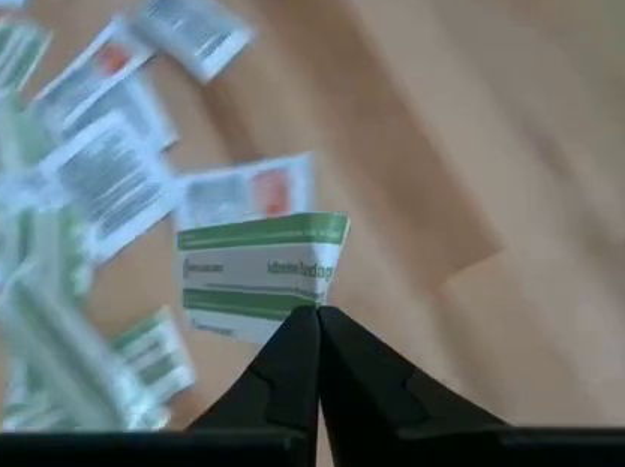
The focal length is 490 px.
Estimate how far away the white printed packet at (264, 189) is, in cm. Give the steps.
True size ≈ 6.1 cm
Opposite edges: (180, 204), (312, 181)
Size in pixels = √((312 - 180)² + (204 - 181)²) = 134 px
Distance from the camera = focal length × true size / size in pixels = 490 × 6.1 / 134 = 22.3 cm
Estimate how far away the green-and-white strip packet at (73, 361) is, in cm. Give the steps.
True size ≈ 3.3 cm
Opposite edges: (45, 386), (102, 337)
Size in pixels = √((102 - 45)² + (386 - 337)²) = 75 px
Distance from the camera = focal length × true size / size in pixels = 490 × 3.3 / 75 = 21.6 cm
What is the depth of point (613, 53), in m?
0.214
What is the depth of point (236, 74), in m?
0.236
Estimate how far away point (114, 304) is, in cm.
21.8
